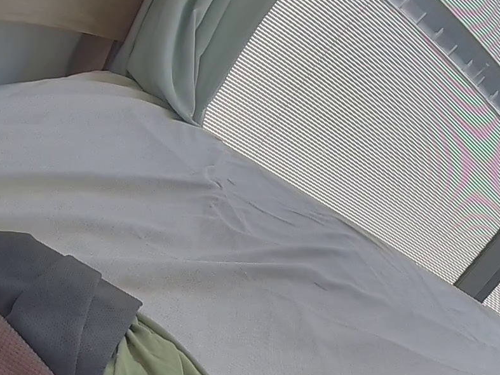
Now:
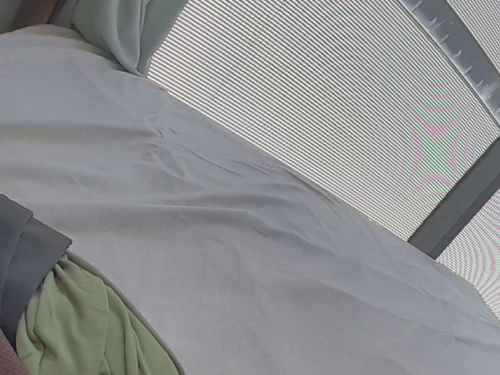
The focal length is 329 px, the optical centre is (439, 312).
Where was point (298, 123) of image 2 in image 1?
[348, 171]
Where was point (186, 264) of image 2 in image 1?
[251, 322]
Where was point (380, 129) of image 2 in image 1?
[427, 175]
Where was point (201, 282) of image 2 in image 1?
[265, 341]
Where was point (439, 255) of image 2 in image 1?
[487, 296]
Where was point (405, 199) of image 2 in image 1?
[451, 242]
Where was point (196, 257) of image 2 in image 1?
[260, 315]
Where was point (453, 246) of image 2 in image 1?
out of view
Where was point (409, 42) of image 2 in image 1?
[452, 89]
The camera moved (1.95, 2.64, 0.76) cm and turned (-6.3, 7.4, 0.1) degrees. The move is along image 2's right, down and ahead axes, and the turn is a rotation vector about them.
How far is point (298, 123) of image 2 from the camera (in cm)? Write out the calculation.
Same point in image 1: (348, 171)
Lens distortion: too large to triangulate
Depth by eye ≈ 96.3 cm
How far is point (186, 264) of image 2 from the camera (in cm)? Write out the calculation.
Same point in image 1: (251, 322)
Lens distortion: too large to triangulate
Depth by eye ≈ 28.3 cm
